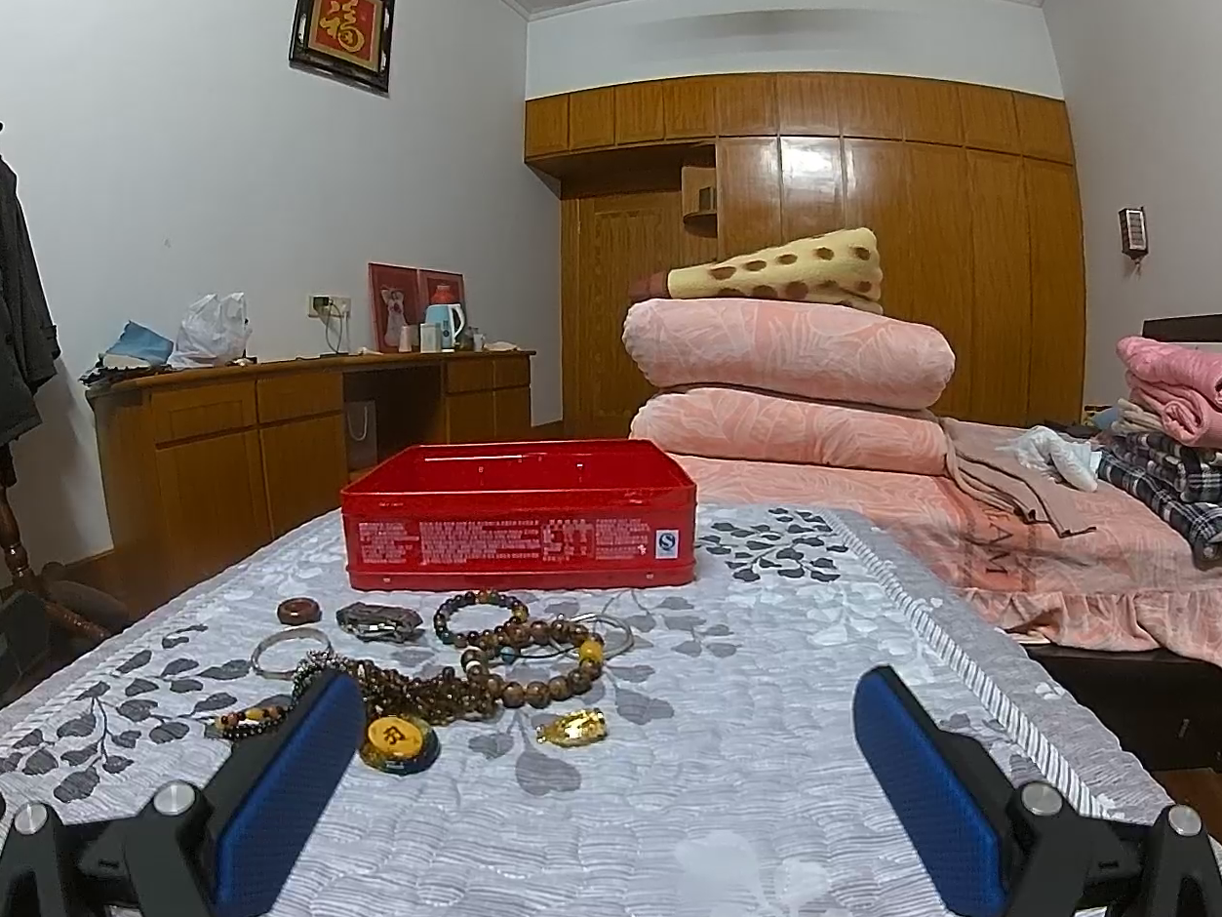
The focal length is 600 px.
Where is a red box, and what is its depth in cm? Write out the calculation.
Pixel: (560, 512)
Endpoints: (343, 517), (693, 512)
Apparent size = √((693 - 343)² + (517 - 512)²) = 350 px
Real size ≈ 23.6 cm
Depth = focal length × real size / apparent size = 600 × 23.6 / 350 = 40.5 cm
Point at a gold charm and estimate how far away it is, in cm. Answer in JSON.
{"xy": [576, 728], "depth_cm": 24.2}
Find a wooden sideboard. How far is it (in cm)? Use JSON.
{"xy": [224, 459], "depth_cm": 146.8}
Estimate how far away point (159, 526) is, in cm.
130.4
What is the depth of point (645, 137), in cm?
322.9
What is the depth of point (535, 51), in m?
3.304
